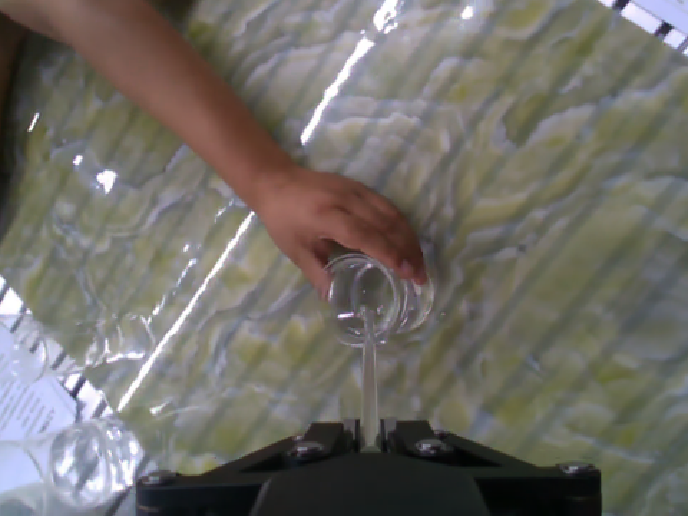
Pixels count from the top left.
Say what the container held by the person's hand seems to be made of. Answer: It seems to be made of clear glass or clear plastic.
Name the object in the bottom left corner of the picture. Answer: It is a clear, empty-looking container that resembles a drinking glass or beaker.
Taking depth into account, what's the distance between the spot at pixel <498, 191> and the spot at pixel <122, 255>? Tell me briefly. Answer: approx 41.4 centimetres
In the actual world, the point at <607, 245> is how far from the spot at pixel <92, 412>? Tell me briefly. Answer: Best guess: 56.7 centimetres.
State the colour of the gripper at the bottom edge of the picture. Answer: The gripper is black.
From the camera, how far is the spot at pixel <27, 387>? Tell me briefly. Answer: 78.1 centimetres from the camera.
